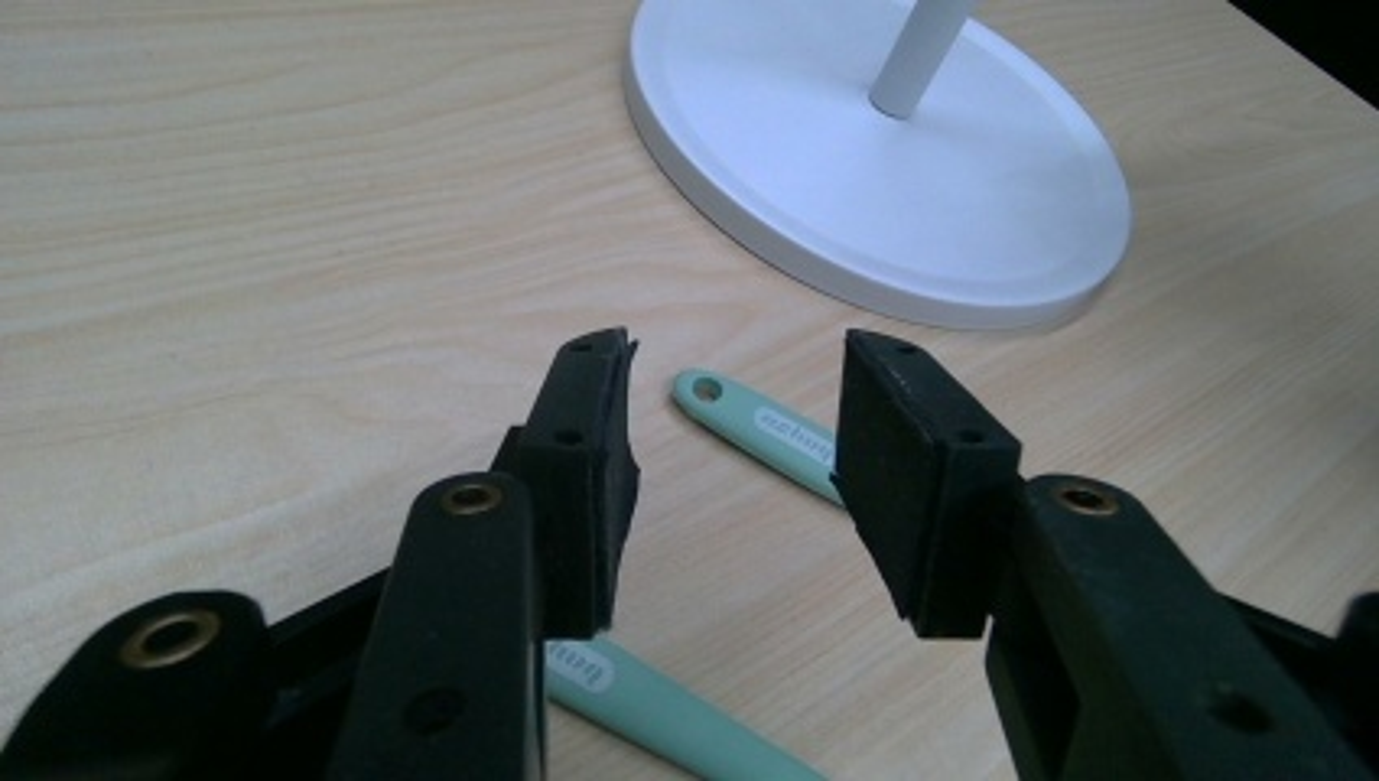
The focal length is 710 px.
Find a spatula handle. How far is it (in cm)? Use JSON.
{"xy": [756, 427], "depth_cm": 18.0}
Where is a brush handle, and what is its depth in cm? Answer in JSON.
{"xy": [652, 717], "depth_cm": 13.7}
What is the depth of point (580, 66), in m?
0.26
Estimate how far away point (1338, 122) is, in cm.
42.2
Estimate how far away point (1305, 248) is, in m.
0.33
